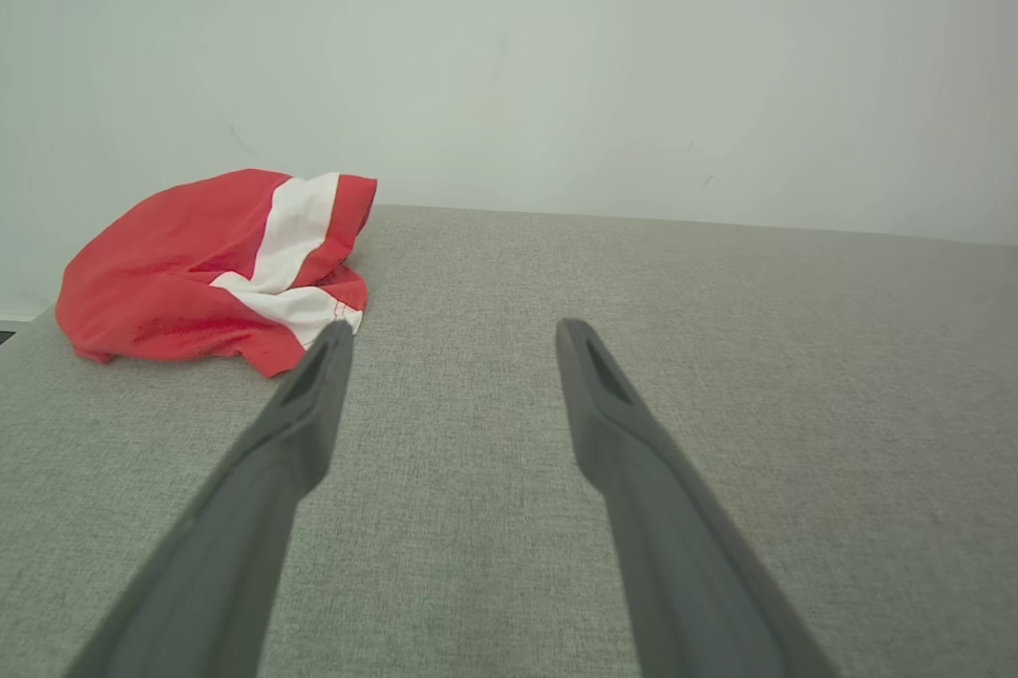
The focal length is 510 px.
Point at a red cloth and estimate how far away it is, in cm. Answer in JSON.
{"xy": [212, 275], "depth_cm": 28.1}
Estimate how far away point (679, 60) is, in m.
0.556
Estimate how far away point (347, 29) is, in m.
0.558
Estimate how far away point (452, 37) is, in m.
0.557
